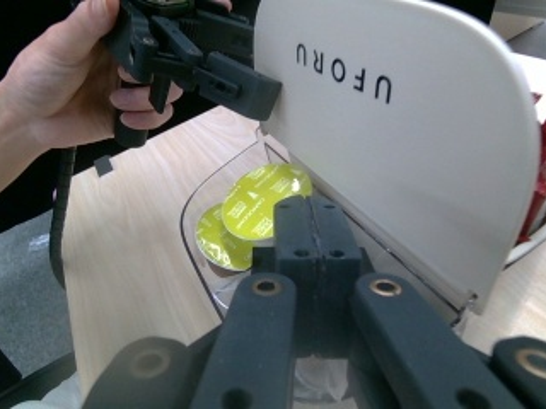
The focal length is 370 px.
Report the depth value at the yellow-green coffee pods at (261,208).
Relative to the camera, the yellow-green coffee pods at (261,208) sits at a depth of 0.202 metres.
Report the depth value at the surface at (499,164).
Relative to the camera, the surface at (499,164) sits at a depth of 0.099 metres.
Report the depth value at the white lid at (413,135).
Relative to the camera, the white lid at (413,135) sits at a depth of 0.122 metres.
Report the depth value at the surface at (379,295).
Relative to the camera, the surface at (379,295) sits at a depth of 0.071 metres.
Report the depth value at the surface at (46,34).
Relative to the camera, the surface at (46,34) sits at a depth of 0.217 metres.
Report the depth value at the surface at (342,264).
Relative to the camera, the surface at (342,264) sits at a depth of 0.082 metres.
